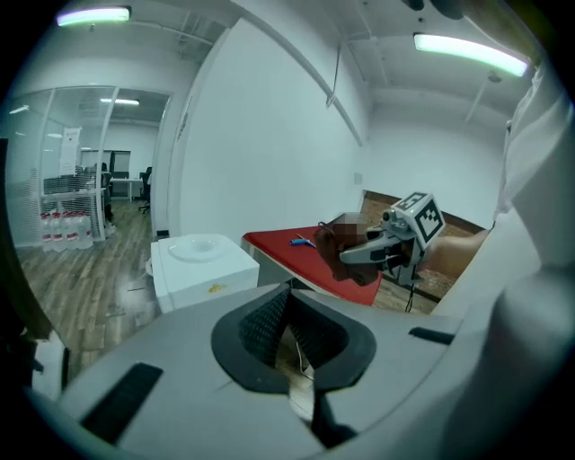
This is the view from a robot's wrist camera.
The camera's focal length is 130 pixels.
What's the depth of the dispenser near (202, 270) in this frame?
0.315 m
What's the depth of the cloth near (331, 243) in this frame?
0.223 m
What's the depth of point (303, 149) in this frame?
1.032 m
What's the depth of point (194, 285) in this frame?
0.267 m
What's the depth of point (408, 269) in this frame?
0.185 m
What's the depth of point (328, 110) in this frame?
1.085 m
